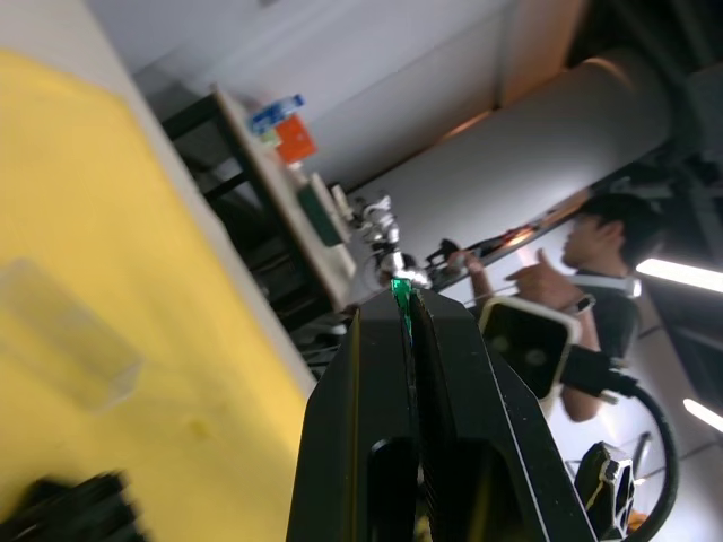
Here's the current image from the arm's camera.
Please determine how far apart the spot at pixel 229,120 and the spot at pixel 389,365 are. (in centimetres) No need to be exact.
128
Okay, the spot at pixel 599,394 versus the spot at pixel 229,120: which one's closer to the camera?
spot at pixel 599,394
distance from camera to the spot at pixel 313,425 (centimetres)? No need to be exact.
6
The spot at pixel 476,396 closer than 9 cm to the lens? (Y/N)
Y.
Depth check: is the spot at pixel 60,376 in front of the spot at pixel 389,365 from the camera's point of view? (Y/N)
N.
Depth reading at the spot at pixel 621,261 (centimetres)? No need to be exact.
109
